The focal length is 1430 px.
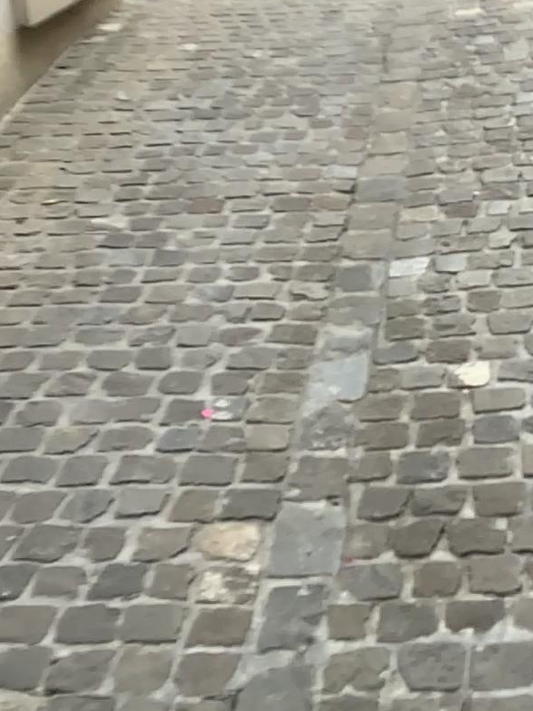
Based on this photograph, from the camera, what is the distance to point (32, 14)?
4909 millimetres

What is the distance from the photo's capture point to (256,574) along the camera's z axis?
237 cm

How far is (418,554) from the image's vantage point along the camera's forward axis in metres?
2.35

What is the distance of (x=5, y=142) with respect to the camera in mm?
4344

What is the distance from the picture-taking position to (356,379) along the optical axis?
286 cm

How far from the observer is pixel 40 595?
2.39m

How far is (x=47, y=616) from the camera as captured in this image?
2.34 metres

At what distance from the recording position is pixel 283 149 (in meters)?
4.07

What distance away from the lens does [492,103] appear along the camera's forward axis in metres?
4.19

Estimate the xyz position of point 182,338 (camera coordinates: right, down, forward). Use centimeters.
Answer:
(-18, -4, 310)
